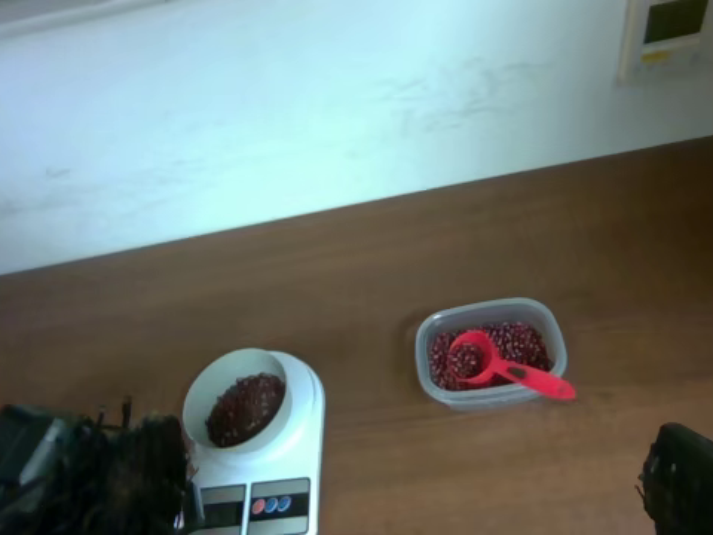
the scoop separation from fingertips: 0.419 m
